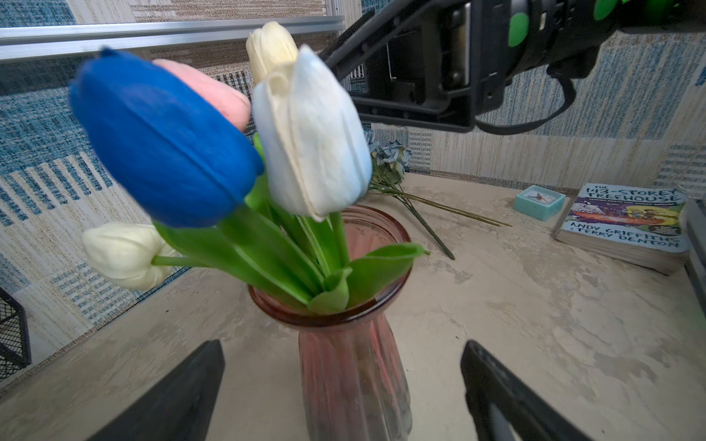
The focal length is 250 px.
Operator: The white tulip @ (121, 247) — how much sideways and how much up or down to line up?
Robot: Left: 4.3 inches, up: 0.7 inches.
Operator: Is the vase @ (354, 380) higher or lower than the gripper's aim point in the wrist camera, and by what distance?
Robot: Down: 3.2 inches.
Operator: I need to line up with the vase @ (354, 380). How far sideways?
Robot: Right: 0.5 inches.
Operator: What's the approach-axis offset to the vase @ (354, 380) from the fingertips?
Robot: Approx. 1.6 inches.
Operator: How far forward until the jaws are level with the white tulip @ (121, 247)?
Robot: Approx. 1.7 inches.
